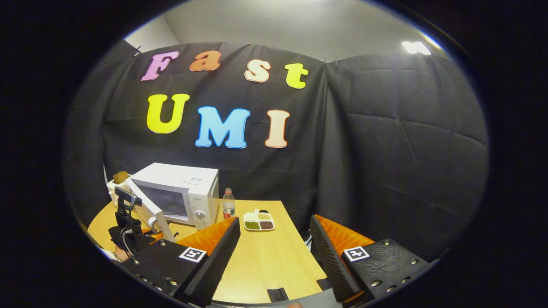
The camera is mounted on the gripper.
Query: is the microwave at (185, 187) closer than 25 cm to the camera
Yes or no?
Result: No
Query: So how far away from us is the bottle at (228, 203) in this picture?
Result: 57.9 cm
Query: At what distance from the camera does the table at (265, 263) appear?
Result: 37.9 cm
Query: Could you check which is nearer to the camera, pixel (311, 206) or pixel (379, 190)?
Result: Pixel (379, 190)
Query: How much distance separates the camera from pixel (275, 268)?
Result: 35.6 cm
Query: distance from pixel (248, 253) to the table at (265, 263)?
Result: 8.2 cm
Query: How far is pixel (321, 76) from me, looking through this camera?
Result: 102.7 cm
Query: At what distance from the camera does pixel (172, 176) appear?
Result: 52.2 cm
